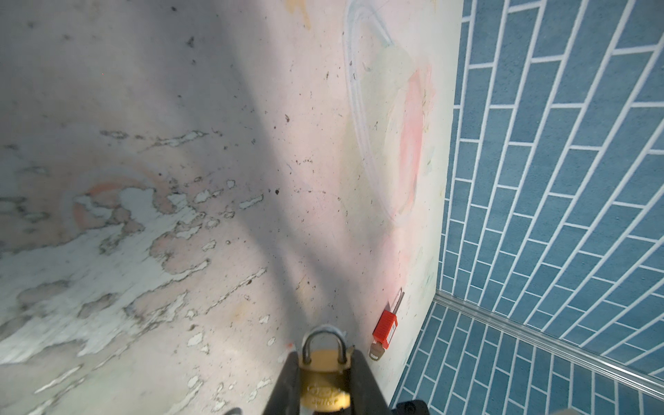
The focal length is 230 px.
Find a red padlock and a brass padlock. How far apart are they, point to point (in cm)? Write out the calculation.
Red padlock: at (384, 332), depth: about 36.8 cm
Brass padlock: at (323, 365), depth: about 8.3 cm
Offset across the image: about 14.6 cm
Depth offset = 36.8 - 8.3 = 28.5 cm
Total distance = sqrt(offset across the image^2 + depth offset^2) = sqrt(14.6^2 + 28.5^2) = 32.0 cm
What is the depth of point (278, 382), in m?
0.074
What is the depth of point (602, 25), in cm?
29.5
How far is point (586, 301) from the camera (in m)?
0.546
